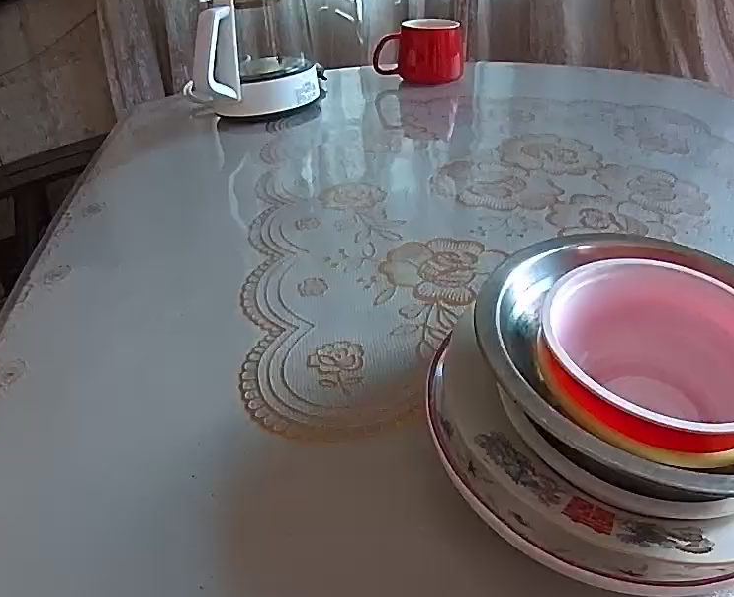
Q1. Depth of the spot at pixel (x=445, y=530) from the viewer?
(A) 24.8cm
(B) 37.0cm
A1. (A) 24.8cm

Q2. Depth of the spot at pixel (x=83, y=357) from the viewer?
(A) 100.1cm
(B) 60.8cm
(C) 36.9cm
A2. (C) 36.9cm

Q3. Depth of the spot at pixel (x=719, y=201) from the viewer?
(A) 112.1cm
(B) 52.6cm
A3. (B) 52.6cm

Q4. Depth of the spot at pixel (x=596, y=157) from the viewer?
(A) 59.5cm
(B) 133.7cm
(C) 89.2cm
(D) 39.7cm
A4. (A) 59.5cm

